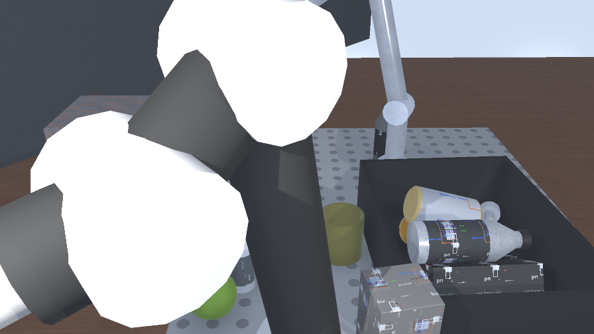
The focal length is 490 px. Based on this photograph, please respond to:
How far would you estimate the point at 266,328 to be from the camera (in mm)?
560

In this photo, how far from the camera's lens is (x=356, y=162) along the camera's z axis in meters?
1.239

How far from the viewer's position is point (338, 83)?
35.2cm

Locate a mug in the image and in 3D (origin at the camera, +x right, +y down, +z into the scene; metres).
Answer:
(344, 236), at (0.082, 0.121, 0.852)

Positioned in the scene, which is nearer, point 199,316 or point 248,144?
point 248,144

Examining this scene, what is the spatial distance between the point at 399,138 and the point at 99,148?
35.86 inches

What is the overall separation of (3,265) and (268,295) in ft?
0.840

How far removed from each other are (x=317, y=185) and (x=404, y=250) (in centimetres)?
55.1

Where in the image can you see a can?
(439, 206)

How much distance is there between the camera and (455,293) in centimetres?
71.1

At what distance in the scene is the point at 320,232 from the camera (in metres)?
0.433

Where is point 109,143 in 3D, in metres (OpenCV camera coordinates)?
(-0.107, -0.013, 0.280)

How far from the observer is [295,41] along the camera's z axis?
0.313 meters

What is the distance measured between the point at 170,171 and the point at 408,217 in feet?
2.202

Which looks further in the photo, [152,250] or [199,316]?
[199,316]

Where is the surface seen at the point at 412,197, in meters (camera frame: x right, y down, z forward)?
(0.202, 0.053, 0.866)

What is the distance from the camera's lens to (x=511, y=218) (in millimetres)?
969

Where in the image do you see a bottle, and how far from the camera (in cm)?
(463,240), 72.2 cm

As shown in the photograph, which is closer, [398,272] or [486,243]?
[398,272]

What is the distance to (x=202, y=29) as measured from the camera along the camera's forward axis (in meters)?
0.323
